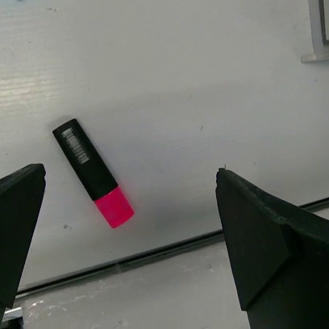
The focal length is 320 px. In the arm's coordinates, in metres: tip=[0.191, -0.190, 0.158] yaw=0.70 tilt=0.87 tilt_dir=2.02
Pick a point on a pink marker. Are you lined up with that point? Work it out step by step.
Pink marker: pixel (94, 184)
Going straight down, the gripper lands at: (92, 149)
Offset right in the picture ≈ 0.003 m
Offset up in the picture ≈ -0.031 m
Picture right, in the arm's axes = (cos(yaw), sin(yaw)) = (cos(0.70), sin(0.70)) = (0.765, 0.644)
Picture up, in the arm's axes = (-sin(yaw), cos(yaw)) = (-0.644, 0.765)
Move = offset right × picture right + offset up × picture up = 0.003 × (0.765, 0.644) + (-0.031) × (-0.644, 0.765) = (0.022, -0.022) m
New position = tip + move = (0.191, -0.190) + (0.022, -0.022) = (0.213, -0.212) m
Length of the move = √(0.022² + (-0.022)²) = 0.031 m
Lined up (within 0.02 m)? 0.031 ≥ 0.02, so no
